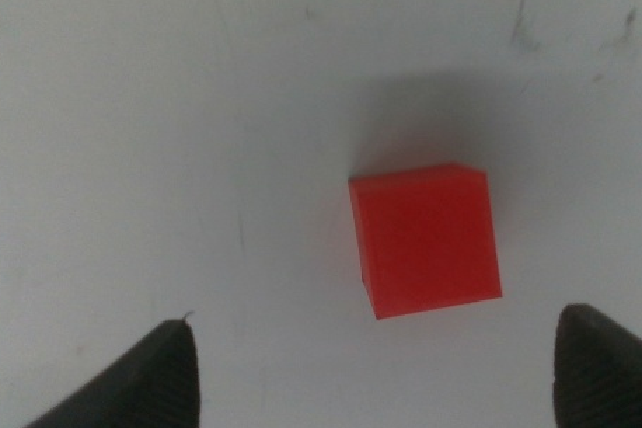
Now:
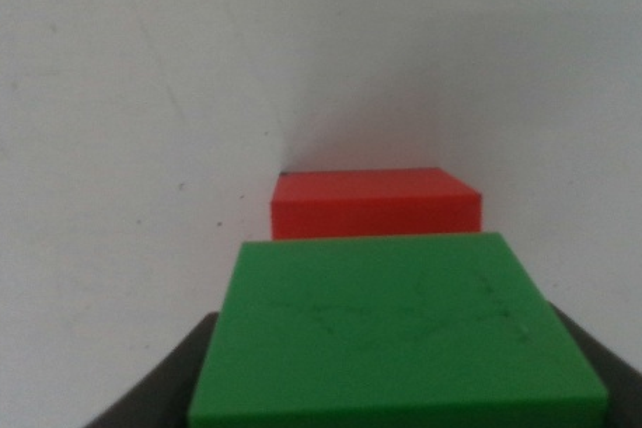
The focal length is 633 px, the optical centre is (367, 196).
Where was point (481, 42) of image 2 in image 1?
out of view
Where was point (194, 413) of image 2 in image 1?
on the gripper
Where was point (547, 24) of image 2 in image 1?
out of view
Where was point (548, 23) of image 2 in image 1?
out of view
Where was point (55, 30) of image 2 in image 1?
out of view
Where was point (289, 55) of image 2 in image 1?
out of view
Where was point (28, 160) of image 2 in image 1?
out of view
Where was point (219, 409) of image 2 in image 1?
on the gripper
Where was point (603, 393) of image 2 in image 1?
on the gripper
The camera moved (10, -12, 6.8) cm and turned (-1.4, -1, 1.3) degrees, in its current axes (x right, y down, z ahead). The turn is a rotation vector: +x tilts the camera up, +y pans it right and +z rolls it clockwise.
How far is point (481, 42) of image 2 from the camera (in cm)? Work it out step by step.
In image 1: out of view, so can't triangulate
Depth ≈ 19.1 cm
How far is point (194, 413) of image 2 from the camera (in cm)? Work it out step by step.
In image 1: it moves with the camera, so can't triangulate
Depth ≈ 7.9 cm
